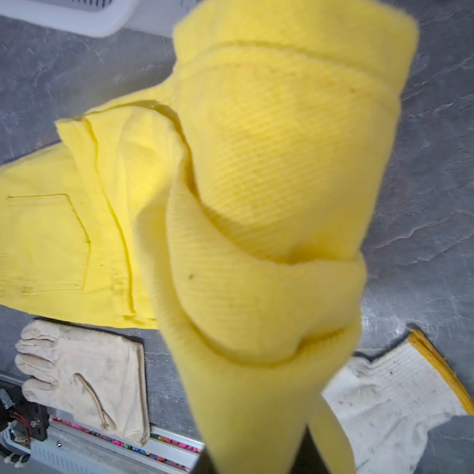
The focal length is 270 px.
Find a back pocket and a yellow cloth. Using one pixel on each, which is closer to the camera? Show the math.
Back pocket: at (47, 248), depth: about 33.6 cm
Yellow cloth: at (281, 101), depth: about 5.3 cm
Compare the depths: 5.3 < 33.6
Answer: yellow cloth
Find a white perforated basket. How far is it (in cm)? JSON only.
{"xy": [77, 18], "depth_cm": 17.8}
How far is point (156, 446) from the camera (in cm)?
34.7
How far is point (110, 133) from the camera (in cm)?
25.5
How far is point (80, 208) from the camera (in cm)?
30.5
